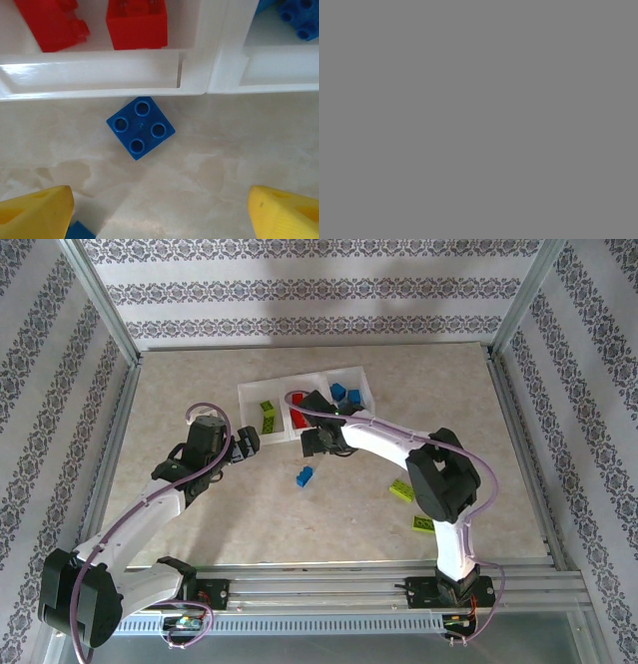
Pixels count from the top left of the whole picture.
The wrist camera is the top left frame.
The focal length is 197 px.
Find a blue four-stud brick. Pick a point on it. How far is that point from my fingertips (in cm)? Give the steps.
Where the fingertips would meet: at (161, 195), depth: about 9.3 cm
Blue four-stud brick: at (140, 127), depth: about 12.1 cm
Forward = object depth - fingertip depth = 12.1 - 9.3 = 2.8 cm
Right of the fingertips: about -1.2 cm
Down from the fingertips: about -3.2 cm
Straight-line distance = sqrt(forward^2 + right^2 + down^2) = sqrt(2.8^2 + (-1.2)^2 + (-3.2)^2) = 4.4 cm
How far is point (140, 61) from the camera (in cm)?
9.5
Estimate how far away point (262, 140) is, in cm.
14.1
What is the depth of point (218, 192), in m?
0.143
